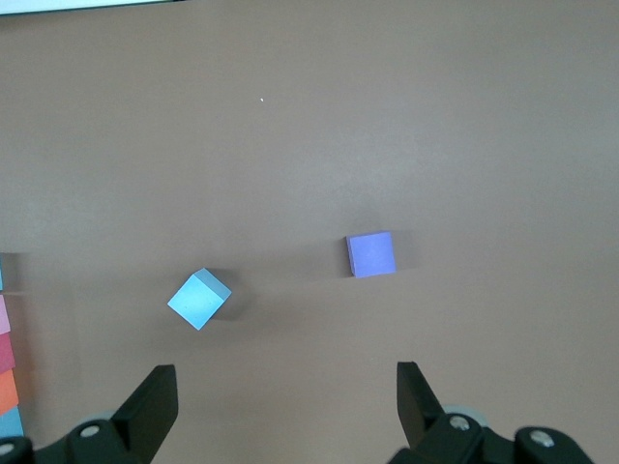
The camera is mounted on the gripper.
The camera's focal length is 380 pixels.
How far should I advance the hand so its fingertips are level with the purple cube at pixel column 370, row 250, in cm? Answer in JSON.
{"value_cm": 37.5}
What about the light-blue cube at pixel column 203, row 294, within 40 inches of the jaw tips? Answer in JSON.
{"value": true}
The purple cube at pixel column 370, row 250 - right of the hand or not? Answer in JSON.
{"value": true}
